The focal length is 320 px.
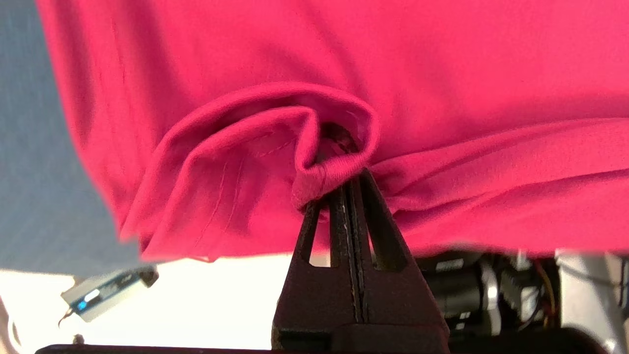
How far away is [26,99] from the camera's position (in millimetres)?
122

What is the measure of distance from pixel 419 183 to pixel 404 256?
0.193 ft

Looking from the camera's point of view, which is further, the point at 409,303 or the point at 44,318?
the point at 44,318

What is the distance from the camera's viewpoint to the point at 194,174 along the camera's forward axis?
0.438ft

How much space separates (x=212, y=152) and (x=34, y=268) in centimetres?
13.4

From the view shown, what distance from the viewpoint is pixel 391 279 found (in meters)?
0.083

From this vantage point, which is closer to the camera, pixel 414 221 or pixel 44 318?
pixel 414 221

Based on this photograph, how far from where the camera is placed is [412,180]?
0.142m

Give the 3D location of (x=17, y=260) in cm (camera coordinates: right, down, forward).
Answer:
(-15.7, 4.2, 16.8)

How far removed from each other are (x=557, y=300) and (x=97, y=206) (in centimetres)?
62.5

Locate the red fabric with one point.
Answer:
(442, 73)

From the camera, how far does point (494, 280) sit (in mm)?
534

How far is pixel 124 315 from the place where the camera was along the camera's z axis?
0.855 metres

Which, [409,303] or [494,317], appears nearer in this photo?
[409,303]

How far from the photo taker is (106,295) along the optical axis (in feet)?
2.690

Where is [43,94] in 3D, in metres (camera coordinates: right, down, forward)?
(-0.103, -0.033, 0.121)

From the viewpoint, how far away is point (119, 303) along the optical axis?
0.839 meters

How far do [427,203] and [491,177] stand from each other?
29mm
